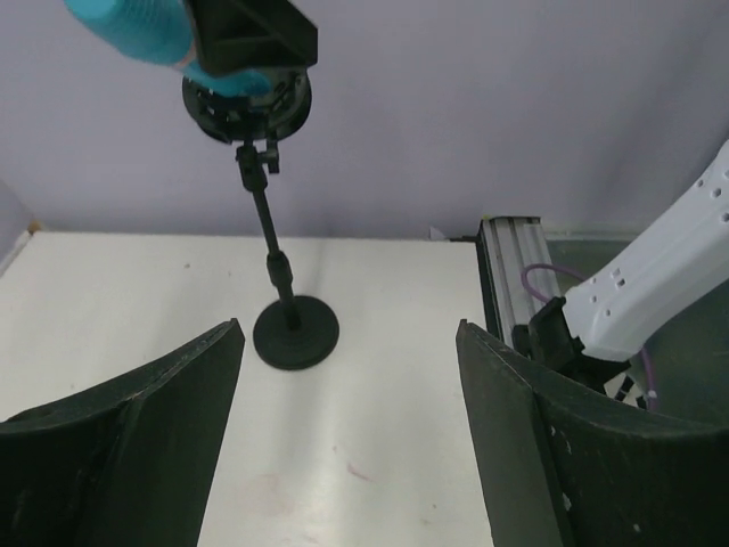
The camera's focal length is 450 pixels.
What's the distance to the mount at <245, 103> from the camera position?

354 millimeters.

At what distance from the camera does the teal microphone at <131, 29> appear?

226 millimeters.

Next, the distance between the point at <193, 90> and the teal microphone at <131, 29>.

133 millimeters.

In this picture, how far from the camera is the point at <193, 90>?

356 millimeters.

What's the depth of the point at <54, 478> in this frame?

62 millimeters.

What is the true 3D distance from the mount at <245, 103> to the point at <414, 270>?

362 millimeters.

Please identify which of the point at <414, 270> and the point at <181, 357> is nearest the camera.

The point at <181, 357>.

